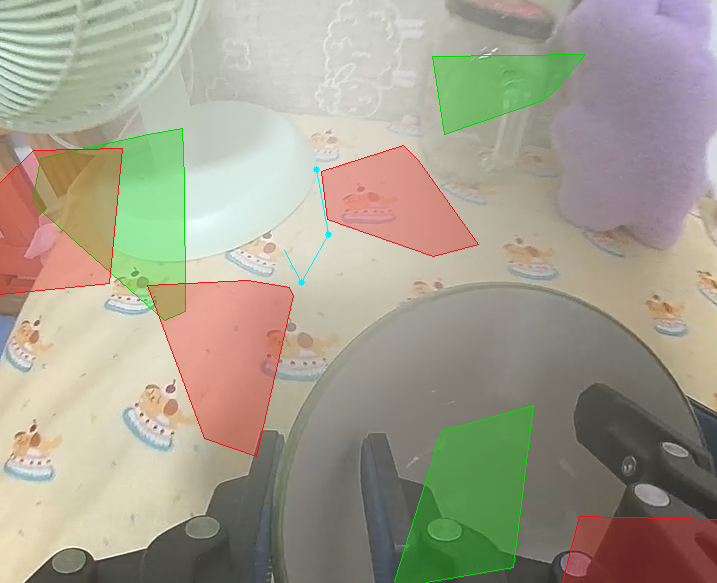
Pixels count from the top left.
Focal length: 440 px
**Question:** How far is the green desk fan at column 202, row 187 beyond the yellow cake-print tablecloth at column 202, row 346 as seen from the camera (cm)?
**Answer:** Roughly 4.8 cm farther from the camera.

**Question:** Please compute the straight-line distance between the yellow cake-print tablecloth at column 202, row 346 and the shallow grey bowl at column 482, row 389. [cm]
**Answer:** Roughly 15.7 cm in a straight line.

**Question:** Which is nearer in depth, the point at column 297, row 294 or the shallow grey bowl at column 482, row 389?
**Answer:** The shallow grey bowl at column 482, row 389 sits closer.

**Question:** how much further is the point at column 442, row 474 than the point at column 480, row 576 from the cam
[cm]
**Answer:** It's 7.3 cm deeper.

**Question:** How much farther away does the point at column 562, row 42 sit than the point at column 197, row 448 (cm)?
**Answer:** by 8.4 cm

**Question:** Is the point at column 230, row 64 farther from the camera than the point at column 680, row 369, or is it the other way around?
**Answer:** The point at column 230, row 64 is more distant.

